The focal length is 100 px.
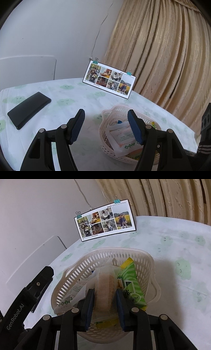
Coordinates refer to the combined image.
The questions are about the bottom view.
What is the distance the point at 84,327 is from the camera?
2.45 inches

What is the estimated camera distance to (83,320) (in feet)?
0.219

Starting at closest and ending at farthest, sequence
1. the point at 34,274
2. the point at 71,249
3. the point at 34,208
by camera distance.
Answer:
the point at 71,249, the point at 34,208, the point at 34,274

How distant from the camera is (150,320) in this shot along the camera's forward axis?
0.066m

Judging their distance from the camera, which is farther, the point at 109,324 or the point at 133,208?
the point at 133,208

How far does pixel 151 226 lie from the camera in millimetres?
356

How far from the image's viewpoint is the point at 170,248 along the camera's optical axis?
0.771 ft

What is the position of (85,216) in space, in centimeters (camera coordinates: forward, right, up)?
(43.0, -10.0, 23.9)

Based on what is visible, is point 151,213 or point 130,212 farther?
point 151,213

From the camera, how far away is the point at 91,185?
0.821m

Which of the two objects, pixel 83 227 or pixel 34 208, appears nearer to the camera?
pixel 83 227

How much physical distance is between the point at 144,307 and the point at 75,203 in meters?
1.064

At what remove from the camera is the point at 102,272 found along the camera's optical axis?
0.137 m

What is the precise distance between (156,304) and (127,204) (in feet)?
1.222

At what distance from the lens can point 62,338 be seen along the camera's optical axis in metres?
0.044

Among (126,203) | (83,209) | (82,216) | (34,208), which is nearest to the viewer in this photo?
(126,203)

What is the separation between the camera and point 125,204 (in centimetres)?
34.1

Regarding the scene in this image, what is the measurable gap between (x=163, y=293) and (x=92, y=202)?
1.116 meters

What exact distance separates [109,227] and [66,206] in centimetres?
68.7

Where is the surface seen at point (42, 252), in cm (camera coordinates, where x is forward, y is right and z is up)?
(77.8, -59.4, 11.6)

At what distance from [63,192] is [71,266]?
0.950m

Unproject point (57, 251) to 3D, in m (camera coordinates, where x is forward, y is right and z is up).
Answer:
(0.874, -0.472, 0.128)

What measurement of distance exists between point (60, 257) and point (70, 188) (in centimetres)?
80.3
